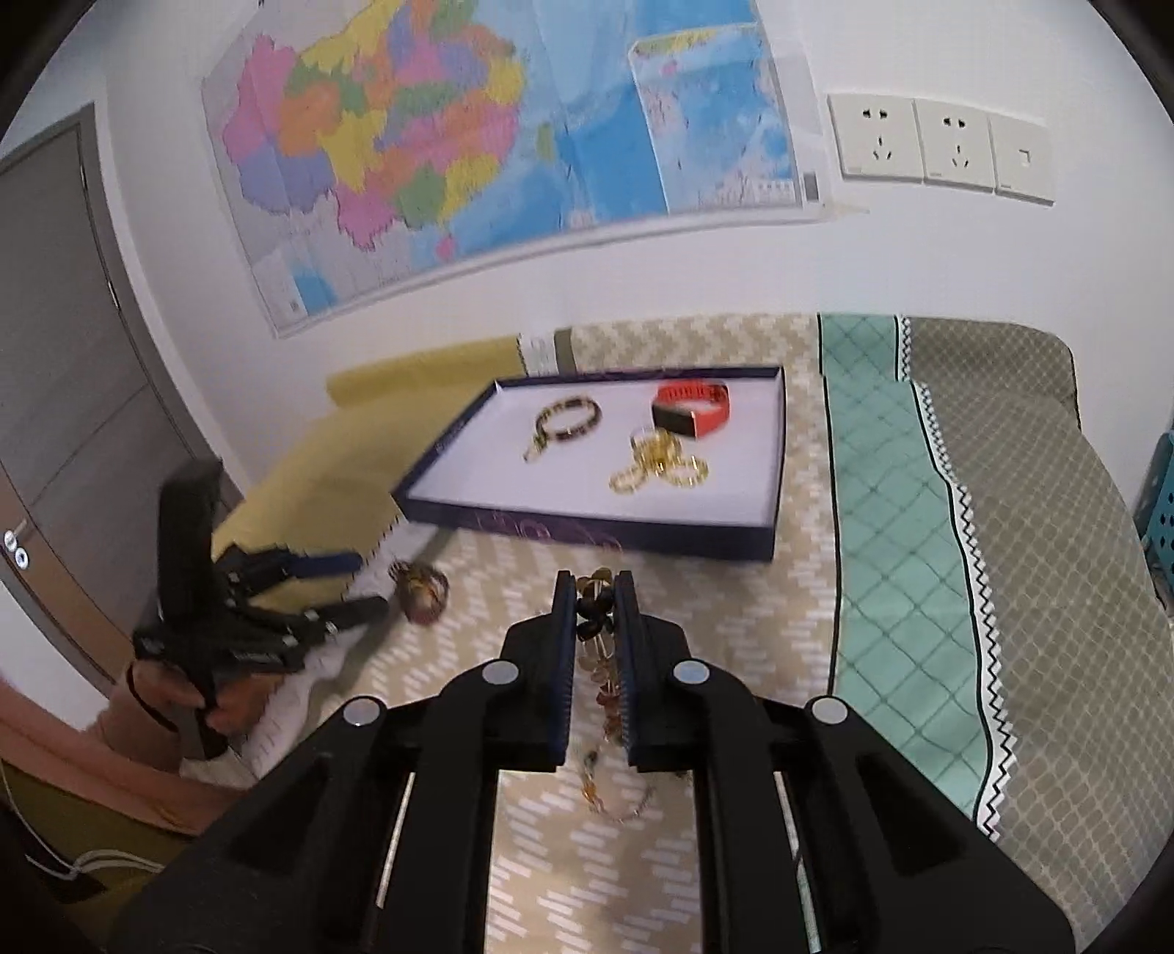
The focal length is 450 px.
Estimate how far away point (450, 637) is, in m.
0.26
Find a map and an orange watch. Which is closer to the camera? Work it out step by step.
Map: pixel (389, 144), depth ~ 41.0 cm
Orange watch: pixel (674, 419), depth ~ 35.3 cm
Depths: 35.3 < 41.0
Answer: orange watch
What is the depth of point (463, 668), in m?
0.24
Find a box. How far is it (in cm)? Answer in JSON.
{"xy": [475, 481], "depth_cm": 38.7}
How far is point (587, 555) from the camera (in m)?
0.29
